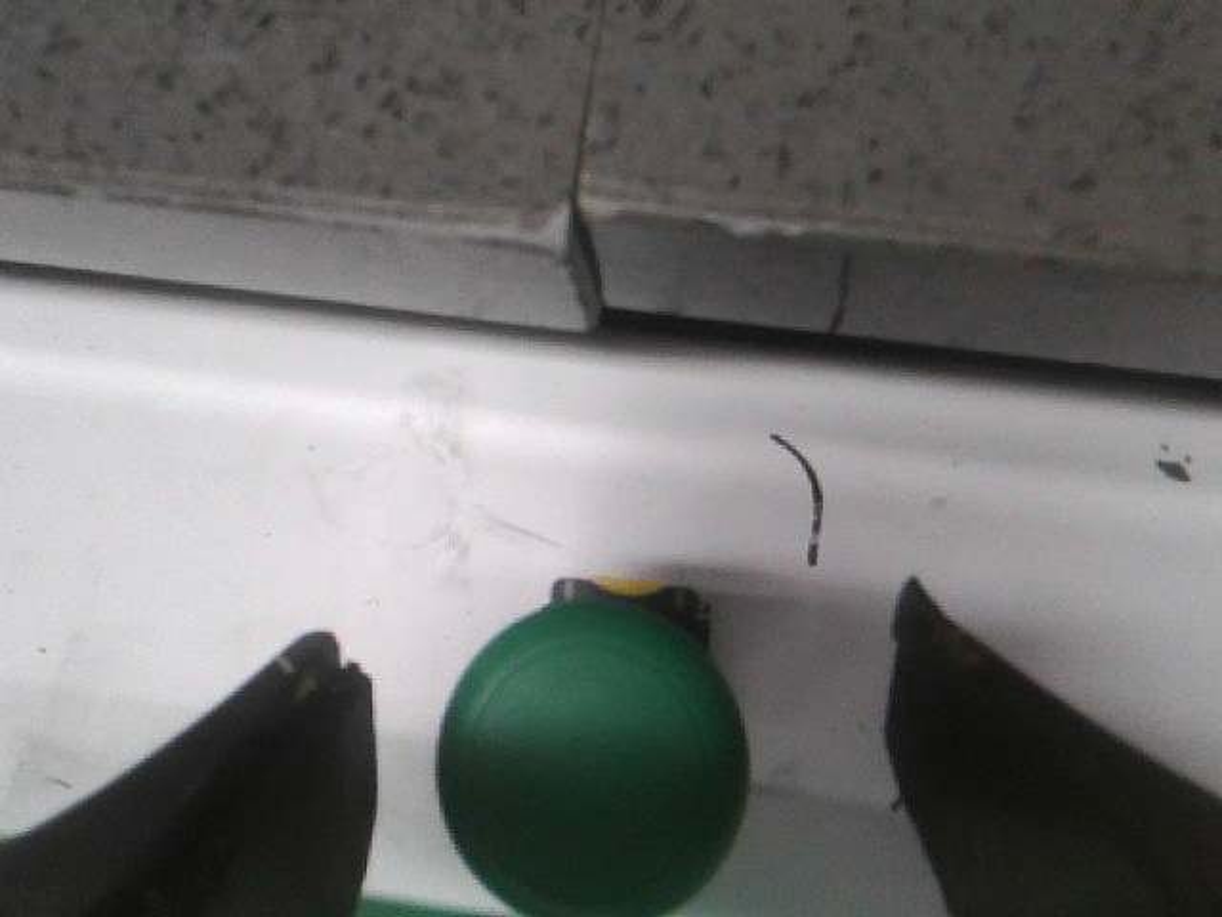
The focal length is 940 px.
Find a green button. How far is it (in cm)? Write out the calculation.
Position in the image: (592, 753)
Opposite edges: (440, 758), (747, 758)
Apparent size = 747 − 440 = 307 px
Actual size ≈ 3.7 cm
Depth = focal length × actual size / apparent size = 940 × 3.7 / 307 = 11.3 cm
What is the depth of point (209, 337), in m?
0.203
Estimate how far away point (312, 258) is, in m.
0.121
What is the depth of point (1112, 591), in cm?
18.3
